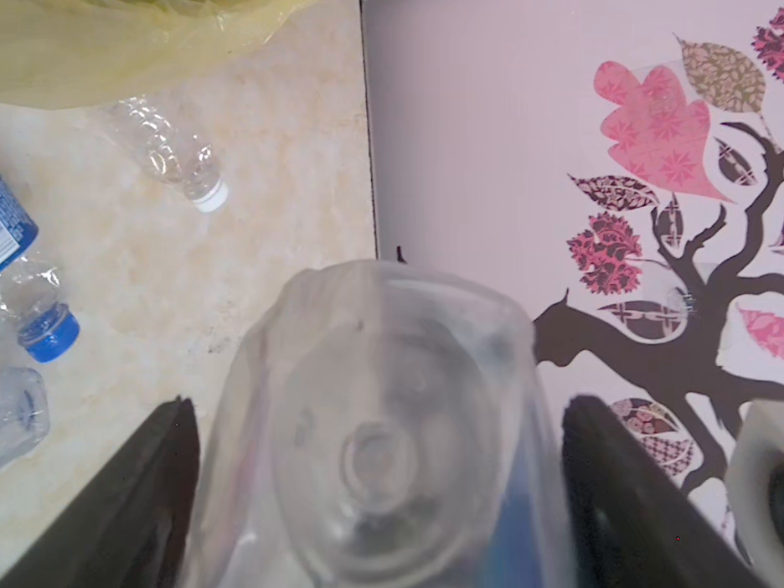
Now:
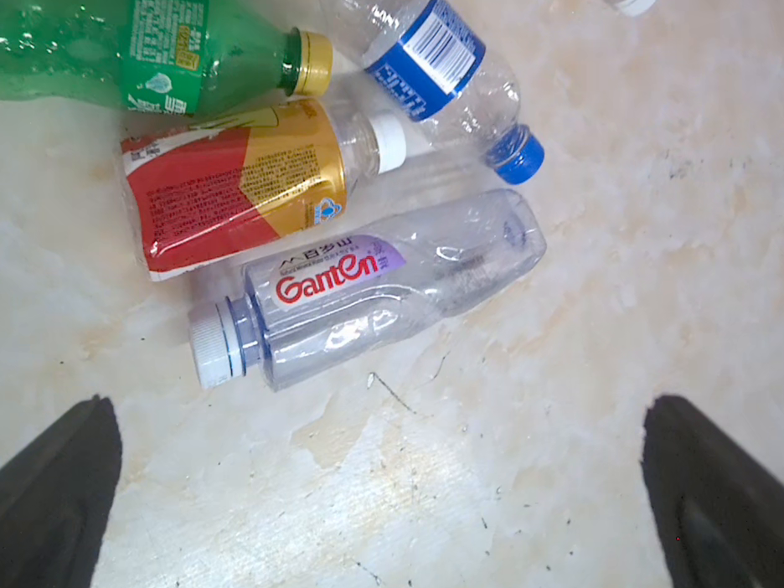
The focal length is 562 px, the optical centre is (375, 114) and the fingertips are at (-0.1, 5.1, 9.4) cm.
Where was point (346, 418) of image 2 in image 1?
out of view
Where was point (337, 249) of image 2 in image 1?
out of view
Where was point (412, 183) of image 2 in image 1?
out of view
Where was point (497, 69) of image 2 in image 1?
[45, 255]
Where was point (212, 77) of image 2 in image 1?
out of view
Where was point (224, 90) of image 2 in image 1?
out of view
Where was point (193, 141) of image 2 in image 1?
out of view
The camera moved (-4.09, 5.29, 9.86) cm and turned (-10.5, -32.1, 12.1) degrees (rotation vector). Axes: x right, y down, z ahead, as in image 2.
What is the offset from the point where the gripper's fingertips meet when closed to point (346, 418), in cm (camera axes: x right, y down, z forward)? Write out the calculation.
Same point in image 1: out of view, so can't triangulate
Depth by eye ≈ 29.6 cm
Right of the camera ≈ -1.6 cm
Down from the camera ≈ 15.0 cm
Offset = (right, down, depth) - fingertips = (-1.6, 15.0, 29.6) - (-0.1, 5.1, 9.4) = (-1.5, 9.9, 20.2) cm
Between the fingers? no
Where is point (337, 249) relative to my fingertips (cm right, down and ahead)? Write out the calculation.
Same point in image 1: out of view, so can't triangulate
Depth by eye ≈ 26.4 cm
Right of the camera ≈ -1.8 cm
Down from the camera ≈ 5.9 cm
Offset = (right, down, depth) - fingertips = (-1.8, 5.9, 26.4) - (-0.1, 5.1, 9.4) = (-1.7, 0.8, 17.0) cm
Between the fingers? no
